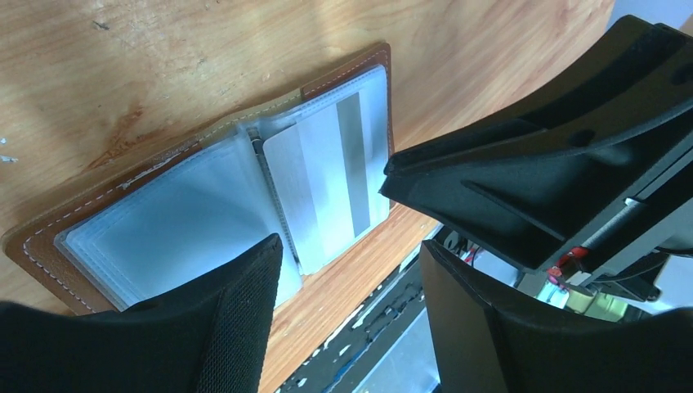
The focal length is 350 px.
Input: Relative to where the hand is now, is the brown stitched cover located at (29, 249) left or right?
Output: Left.
